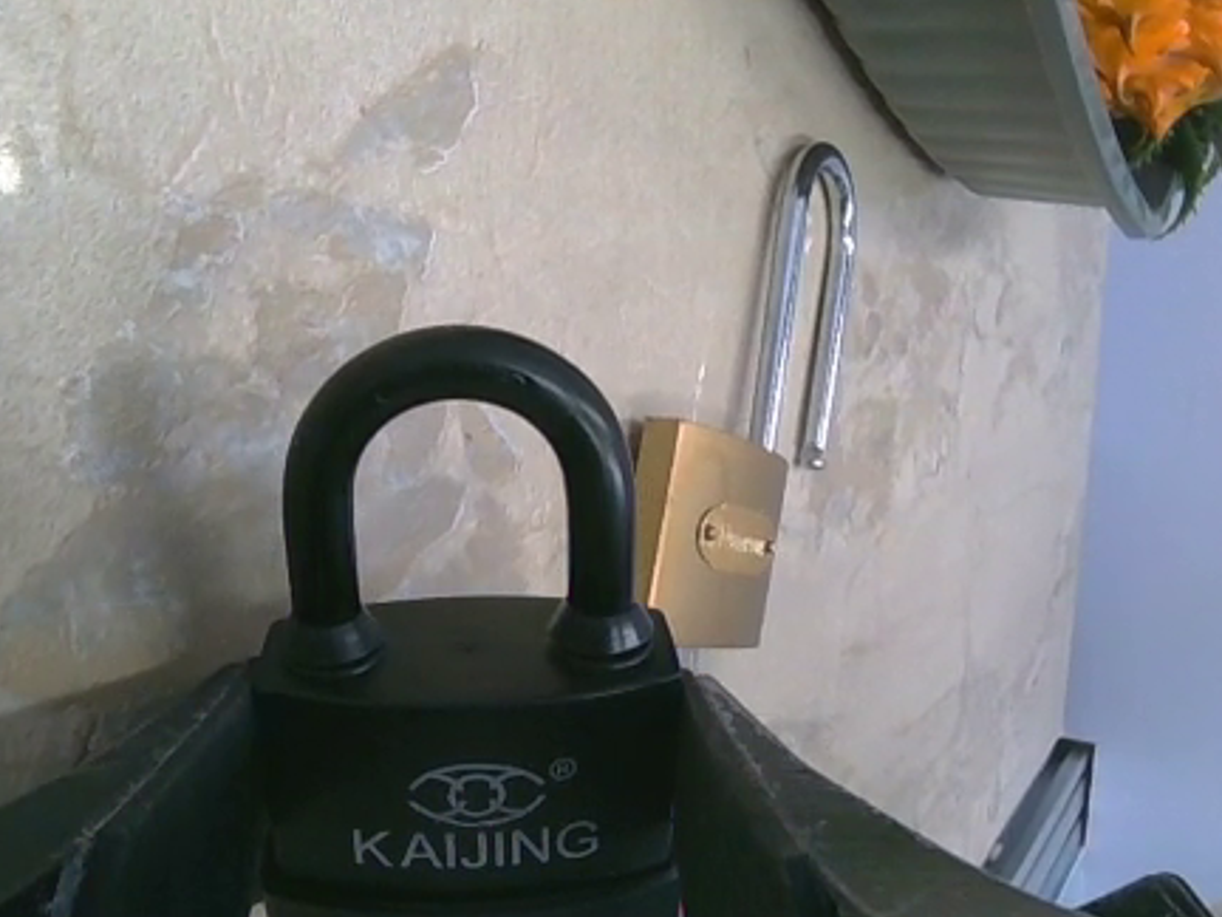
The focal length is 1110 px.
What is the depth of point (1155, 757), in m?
0.69
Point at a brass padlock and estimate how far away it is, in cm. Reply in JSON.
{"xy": [711, 485], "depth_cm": 22.8}
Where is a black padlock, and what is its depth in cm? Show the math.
Position in the image: (465, 751)
Edge pixels: (252, 672), (675, 648)
Size in pixels = sqrt((675 - 252)^2 + (672 - 648)^2) = 424 px
Real size ≈ 5.2 cm
Depth = focal length * real size / size in pixels = 1110 * 5.2 / 424 = 13.6 cm
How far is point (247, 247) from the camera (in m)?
0.15
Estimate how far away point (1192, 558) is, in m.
0.64
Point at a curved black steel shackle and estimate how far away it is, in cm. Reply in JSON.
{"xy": [420, 369], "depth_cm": 11.8}
